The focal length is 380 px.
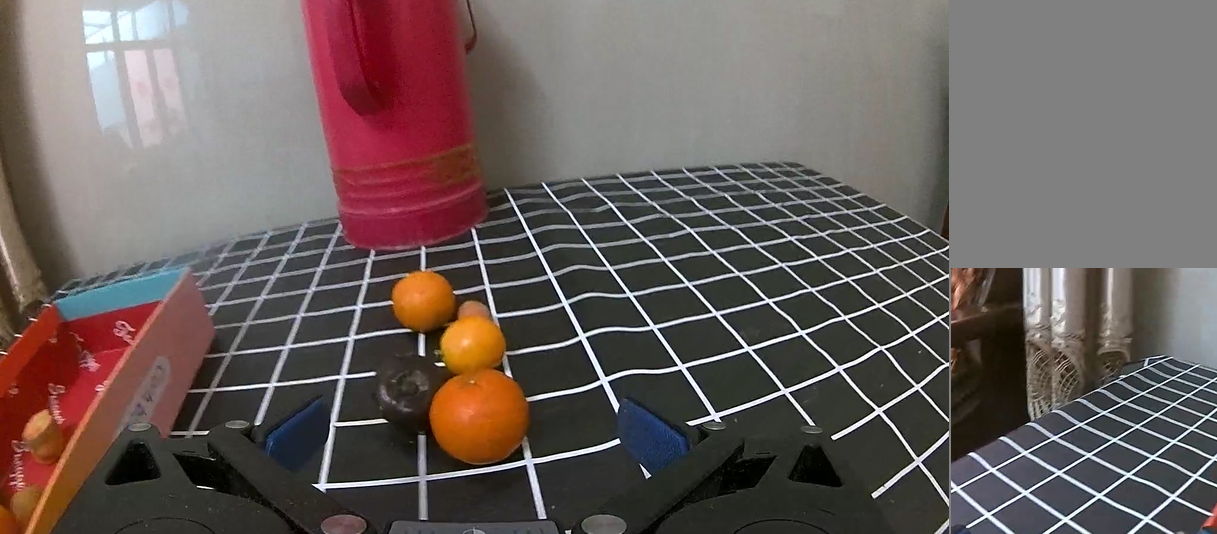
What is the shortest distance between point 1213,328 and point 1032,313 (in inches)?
11.69

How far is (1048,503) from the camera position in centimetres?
28.9

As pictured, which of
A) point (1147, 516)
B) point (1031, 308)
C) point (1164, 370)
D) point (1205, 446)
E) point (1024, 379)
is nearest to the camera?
point (1147, 516)

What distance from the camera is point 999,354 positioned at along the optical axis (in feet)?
2.305

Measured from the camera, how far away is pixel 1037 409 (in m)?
0.678

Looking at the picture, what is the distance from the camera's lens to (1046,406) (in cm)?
66.1

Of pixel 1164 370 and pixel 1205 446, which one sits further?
pixel 1164 370

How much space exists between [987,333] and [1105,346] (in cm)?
20.9

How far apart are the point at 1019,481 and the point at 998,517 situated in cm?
4.8

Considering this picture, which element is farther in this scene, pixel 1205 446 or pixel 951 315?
pixel 951 315

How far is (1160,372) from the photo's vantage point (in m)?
0.559

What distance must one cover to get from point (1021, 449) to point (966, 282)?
0.474 meters

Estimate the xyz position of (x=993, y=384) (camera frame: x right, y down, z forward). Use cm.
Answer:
(-17.4, -3.4, 71.6)

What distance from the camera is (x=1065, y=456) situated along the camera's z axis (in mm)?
349

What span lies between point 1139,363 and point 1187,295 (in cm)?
14.6

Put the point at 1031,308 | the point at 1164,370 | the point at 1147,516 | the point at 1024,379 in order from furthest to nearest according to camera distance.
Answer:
the point at 1024,379
the point at 1031,308
the point at 1164,370
the point at 1147,516

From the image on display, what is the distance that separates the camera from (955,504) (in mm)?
285

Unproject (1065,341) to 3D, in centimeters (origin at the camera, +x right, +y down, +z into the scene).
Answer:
(-3.0, -9.5, 59.7)

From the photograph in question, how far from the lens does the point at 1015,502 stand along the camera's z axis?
0.290 metres

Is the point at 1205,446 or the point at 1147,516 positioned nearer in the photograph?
the point at 1147,516

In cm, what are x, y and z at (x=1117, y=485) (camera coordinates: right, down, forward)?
(2.8, 7.0, 31.0)

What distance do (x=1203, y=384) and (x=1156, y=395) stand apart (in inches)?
3.34

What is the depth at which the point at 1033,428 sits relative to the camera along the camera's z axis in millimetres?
398
